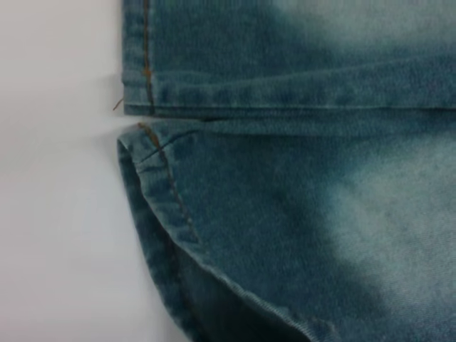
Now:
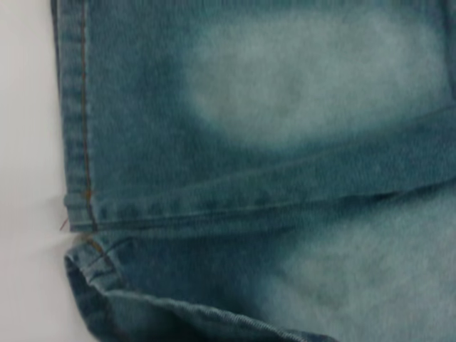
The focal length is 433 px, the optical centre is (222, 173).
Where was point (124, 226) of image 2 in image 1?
[184, 114]
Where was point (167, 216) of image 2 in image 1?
[234, 106]
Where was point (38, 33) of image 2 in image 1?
out of view
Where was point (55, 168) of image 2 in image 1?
[110, 44]
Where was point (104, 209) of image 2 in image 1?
[165, 91]
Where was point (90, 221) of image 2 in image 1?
[149, 103]
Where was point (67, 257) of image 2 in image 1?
[120, 142]
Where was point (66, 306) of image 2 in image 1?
[113, 193]
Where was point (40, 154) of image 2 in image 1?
[96, 27]
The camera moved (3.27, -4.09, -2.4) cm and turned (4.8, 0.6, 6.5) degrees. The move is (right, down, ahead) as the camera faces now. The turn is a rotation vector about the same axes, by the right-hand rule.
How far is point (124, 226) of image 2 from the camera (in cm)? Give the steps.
Match in image 1: (184, 114)
Lens distortion: small
Corrected for the turn = (184, 114) rotated by (-4.8, -0.6, -6.5) degrees = (175, 155)
Shift in y = 155 - 226 = -71 px
Pixels from centre = 155 - 173 = -18 px
Depth = (focal length × move down - pixels from centre × move ahead) / shift = (433 × (-4.09) - (-18) × (-2.4)) / (-71) = (-1770.97 - 43.2) / (-71) = -1814.17 / (-71) = 25.6 cm
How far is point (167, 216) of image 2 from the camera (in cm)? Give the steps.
Match in image 1: (234, 106)
Lens distortion: small
Corrected for the turn = (234, 106) rotated by (-4.8, -0.6, -6.5) degrees = (224, 142)
Shift in y = 142 - 216 = -74 px
Pixels from centre = 142 - 173 = -31 px
Depth = (focal length × move down - pixels from centre × move ahead) / shift = (433 × (-4.09) - (-31) × (-2.4)) / (-74) = (-1770.97 - 74.4) / (-74) = -1845.37 / (-74) = 24.9 cm
